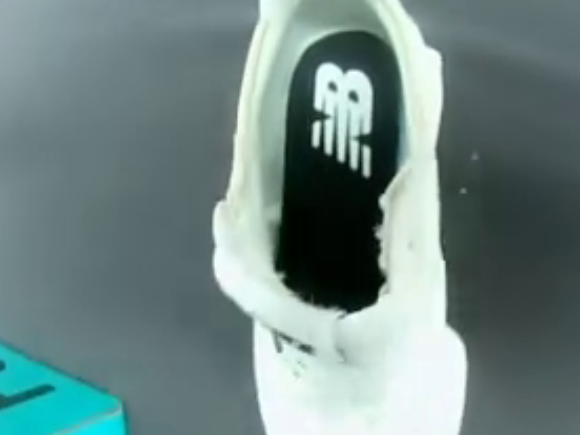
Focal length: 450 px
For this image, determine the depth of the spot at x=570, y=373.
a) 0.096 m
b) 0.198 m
b
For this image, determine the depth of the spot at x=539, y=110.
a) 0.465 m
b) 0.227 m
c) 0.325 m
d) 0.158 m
b
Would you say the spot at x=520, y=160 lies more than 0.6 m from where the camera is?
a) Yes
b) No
b
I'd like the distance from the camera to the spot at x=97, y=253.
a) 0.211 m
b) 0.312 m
b
